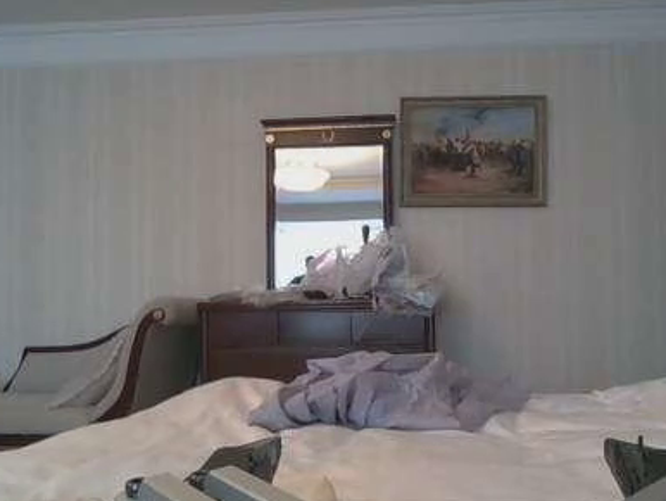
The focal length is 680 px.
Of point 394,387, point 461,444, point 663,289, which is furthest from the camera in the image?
point 663,289

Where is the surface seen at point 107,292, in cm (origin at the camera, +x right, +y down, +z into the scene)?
(-126.9, 24.7, 399.7)

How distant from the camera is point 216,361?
333.8cm

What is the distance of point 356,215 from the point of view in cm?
375.6

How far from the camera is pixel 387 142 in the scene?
12.337 ft

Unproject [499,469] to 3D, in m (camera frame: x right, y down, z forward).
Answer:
(0.207, 0.272, 0.811)

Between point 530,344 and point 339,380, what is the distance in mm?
2594

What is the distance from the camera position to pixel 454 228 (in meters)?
3.685

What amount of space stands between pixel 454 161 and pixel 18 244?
2548mm

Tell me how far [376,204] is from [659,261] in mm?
1562

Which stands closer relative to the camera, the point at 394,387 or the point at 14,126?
the point at 394,387

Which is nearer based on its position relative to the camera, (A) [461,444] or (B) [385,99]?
(A) [461,444]

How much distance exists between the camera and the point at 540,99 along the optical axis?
12.008 ft

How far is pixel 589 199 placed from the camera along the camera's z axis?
11.702 feet

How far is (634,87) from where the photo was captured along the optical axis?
3577mm

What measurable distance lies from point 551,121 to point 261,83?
5.367 feet

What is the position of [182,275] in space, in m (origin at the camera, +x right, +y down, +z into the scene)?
(-0.841, 0.147, 3.929)

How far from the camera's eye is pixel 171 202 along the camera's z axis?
13.060ft

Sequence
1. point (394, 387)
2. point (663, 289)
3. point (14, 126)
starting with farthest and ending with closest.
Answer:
point (14, 126)
point (663, 289)
point (394, 387)

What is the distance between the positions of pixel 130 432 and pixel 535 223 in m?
2.891

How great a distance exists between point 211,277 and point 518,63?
2.081 m

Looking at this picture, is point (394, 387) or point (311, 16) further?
point (311, 16)

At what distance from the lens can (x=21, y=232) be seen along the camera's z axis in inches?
162.15
